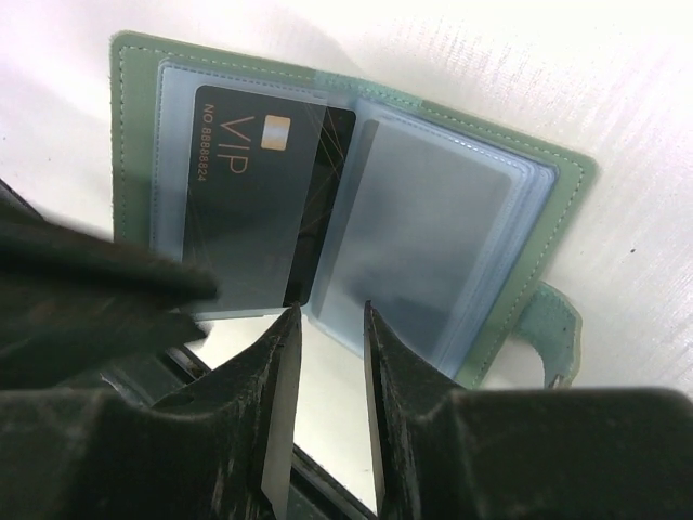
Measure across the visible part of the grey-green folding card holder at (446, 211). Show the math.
Actual size ≈ 13.4 cm
Edge pixels: (113, 155), (543, 267)
Size in the image = √((543 - 113)² + (267 - 155)²) = 444 px
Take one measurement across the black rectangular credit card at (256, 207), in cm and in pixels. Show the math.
Actual size ≈ 5.1 cm
Edge pixels: (188, 196), (328, 219)
Size in the image = √((328 - 188)² + (219 - 196)²) = 142 px
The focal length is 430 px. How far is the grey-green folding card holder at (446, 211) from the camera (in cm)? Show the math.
Distance from the camera = focal length × actual size / size in the image = 430 × 13.4 / 444 = 13.0 cm
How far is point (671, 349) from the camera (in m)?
0.126
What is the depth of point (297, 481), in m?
0.253
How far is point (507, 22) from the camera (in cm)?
12.3
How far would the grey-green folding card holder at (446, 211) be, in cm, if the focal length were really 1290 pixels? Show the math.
Distance from the camera = focal length × actual size / size in the image = 1290 × 13.4 / 444 = 38.9 cm
